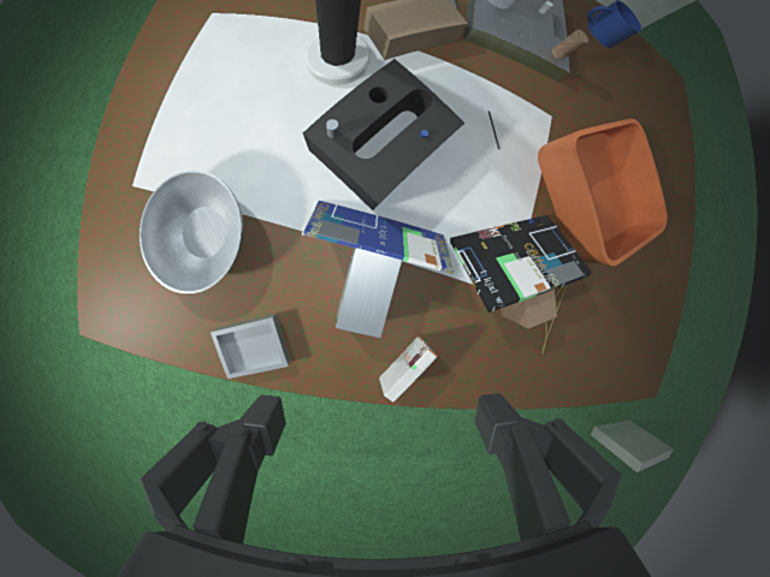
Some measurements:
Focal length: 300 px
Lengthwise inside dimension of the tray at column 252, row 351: 80 mm
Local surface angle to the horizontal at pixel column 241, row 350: 0 deg
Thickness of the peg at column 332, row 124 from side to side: 12 mm
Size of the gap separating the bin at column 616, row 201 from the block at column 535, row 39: 105 mm
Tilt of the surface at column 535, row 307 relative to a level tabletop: 0 deg
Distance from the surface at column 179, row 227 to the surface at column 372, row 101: 298 mm
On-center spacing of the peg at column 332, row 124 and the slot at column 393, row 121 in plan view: 69 mm
